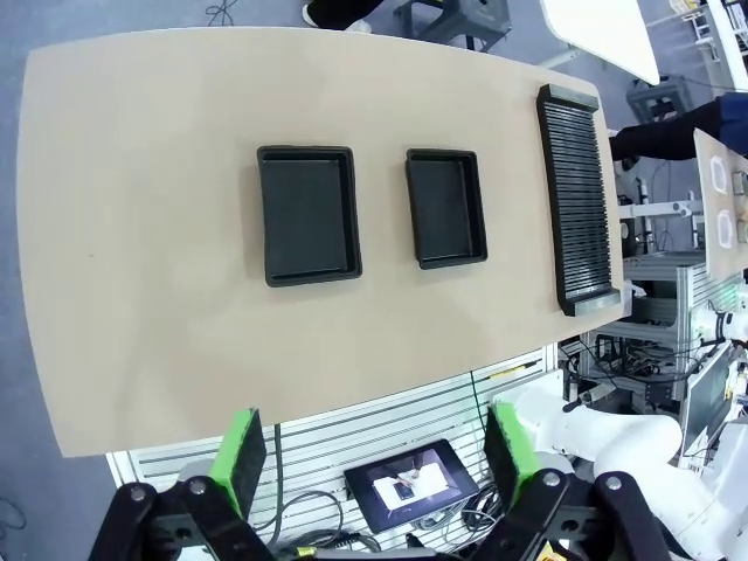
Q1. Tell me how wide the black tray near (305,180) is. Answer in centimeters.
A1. 12.8

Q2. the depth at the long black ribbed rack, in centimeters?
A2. 83.5

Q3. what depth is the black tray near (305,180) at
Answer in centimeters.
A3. 58.6

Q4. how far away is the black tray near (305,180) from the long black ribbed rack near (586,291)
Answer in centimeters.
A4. 63.3

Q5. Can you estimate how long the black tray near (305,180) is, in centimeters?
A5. 18.9

